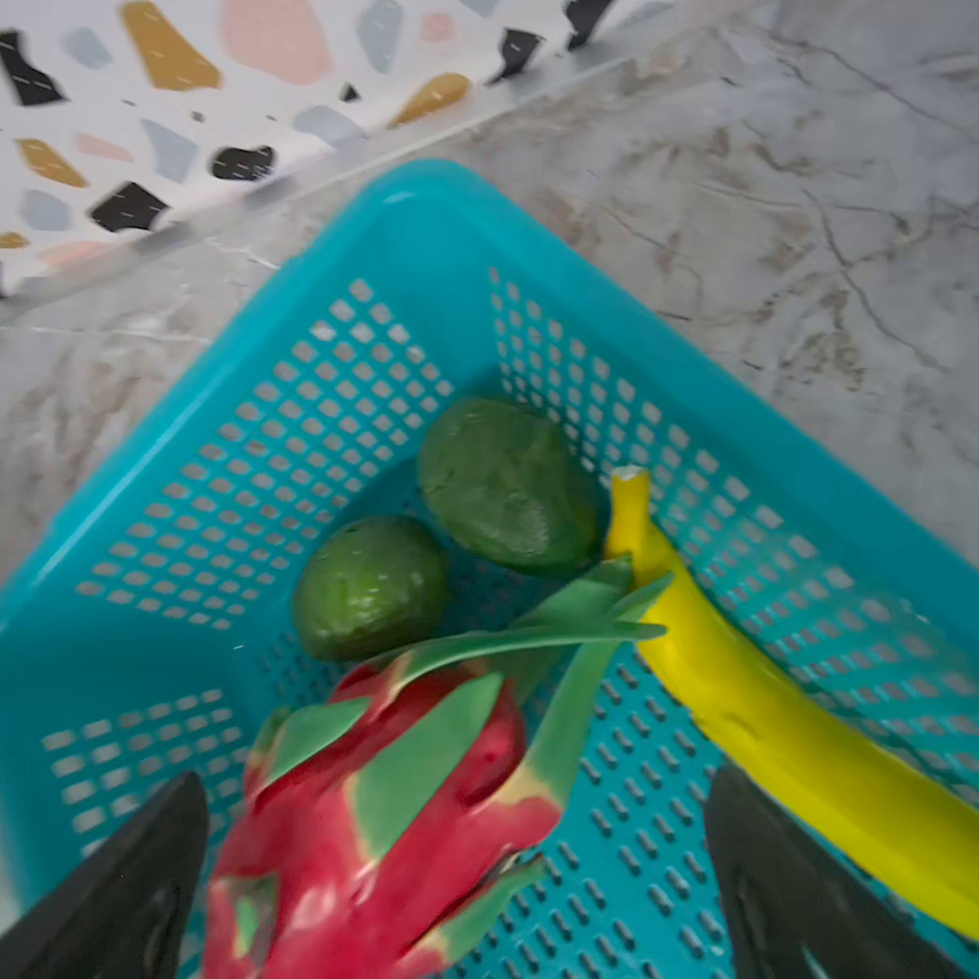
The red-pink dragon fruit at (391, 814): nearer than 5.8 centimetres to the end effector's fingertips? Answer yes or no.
No.
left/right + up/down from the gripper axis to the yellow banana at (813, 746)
Right by 11.1 centimetres; down by 5.5 centimetres.
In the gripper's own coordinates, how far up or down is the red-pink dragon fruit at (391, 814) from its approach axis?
Down by 6.0 centimetres.
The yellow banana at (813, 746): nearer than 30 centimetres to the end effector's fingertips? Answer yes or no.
Yes.
